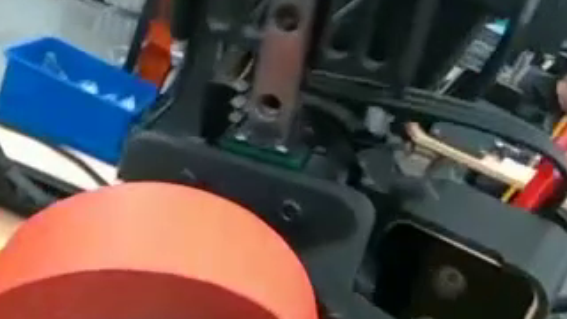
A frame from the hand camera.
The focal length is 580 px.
Question: what's the real distance the surface at x=38, y=128 to the surface at x=305, y=75
Use a full sentence.
Answer: The 3D distance between the surface at x=38, y=128 and the surface at x=305, y=75 comes to 217.0 cm.

Question: Which is further into the scene, the surface at x=335, y=266 or the surface at x=62, y=57? Use a full sentence.
Answer: Of the surface at x=335, y=266 and the surface at x=62, y=57, the camera is farther from the surface at x=62, y=57.

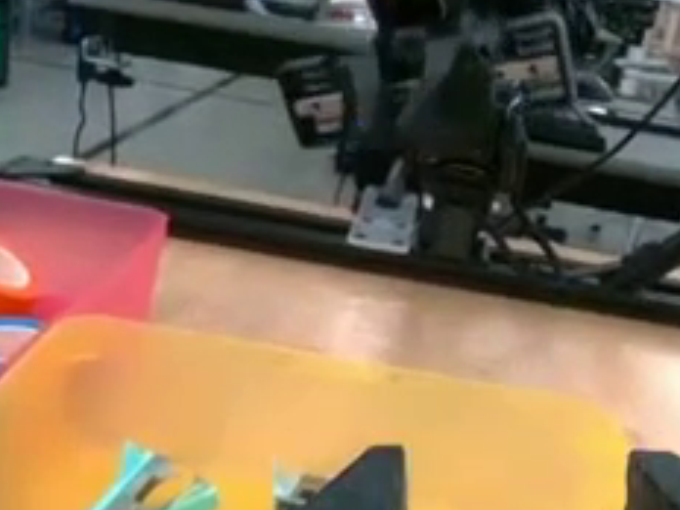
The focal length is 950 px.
Question: what's the real distance the surface at x=599, y=148 to the surface at x=227, y=341
Use a full sentence.
Answer: The 3D distance between the surface at x=599, y=148 and the surface at x=227, y=341 comes to 69.8 cm.

Question: Which is further into the scene, the surface at x=68, y=265 or the surface at x=10, y=499? Use a full sentence.
Answer: Of the surface at x=68, y=265 and the surface at x=10, y=499, the camera is farther from the surface at x=68, y=265.

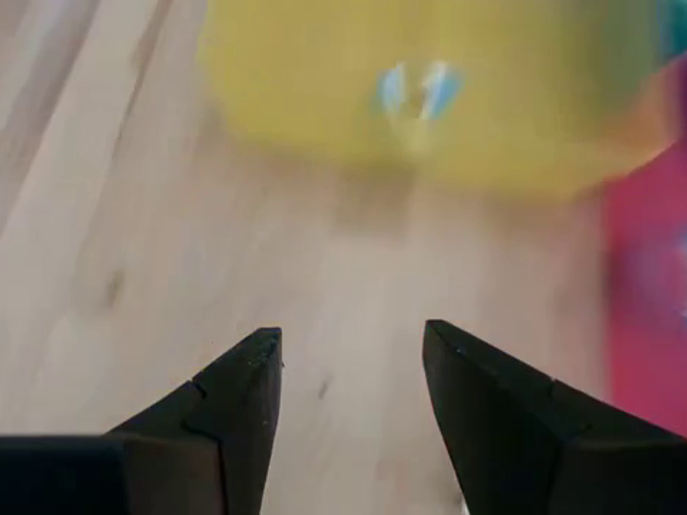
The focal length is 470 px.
Question: what's the real distance the surface at x=623, y=202 to the surface at x=525, y=494
Use a full sentence.
Answer: The 3D distance between the surface at x=623, y=202 and the surface at x=525, y=494 comes to 27.7 cm.

Question: Which is further into the scene, the surface at x=587, y=183 or the surface at x=349, y=495? Use a full sentence.
Answer: Of the surface at x=587, y=183 and the surface at x=349, y=495, the camera is farther from the surface at x=587, y=183.

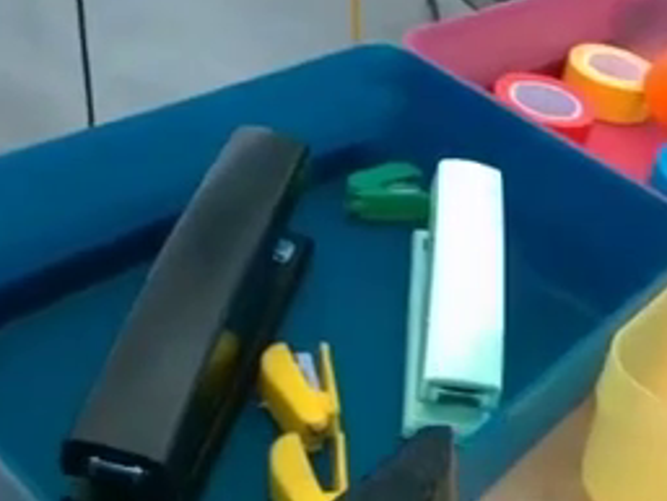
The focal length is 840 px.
Question: what's the real distance the surface at x=68, y=61 to the surface at x=310, y=305
Use a full sentence.
Answer: The 3D distance between the surface at x=68, y=61 and the surface at x=310, y=305 comes to 197.1 cm.

Question: Which is further into the scene, the surface at x=94, y=362 or the surface at x=68, y=61? Use a full sentence.
Answer: Of the surface at x=94, y=362 and the surface at x=68, y=61, the camera is farther from the surface at x=68, y=61.

